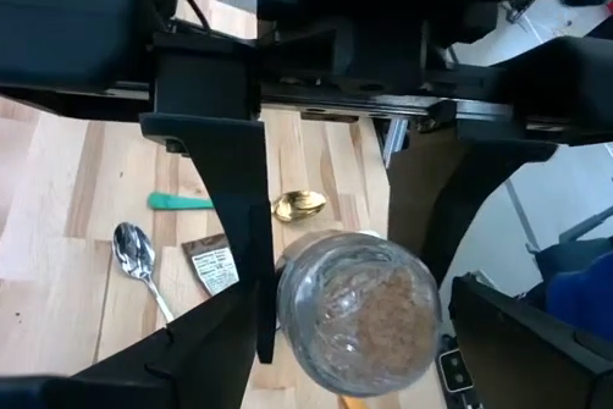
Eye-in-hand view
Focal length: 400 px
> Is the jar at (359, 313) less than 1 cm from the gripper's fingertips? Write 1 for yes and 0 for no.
0
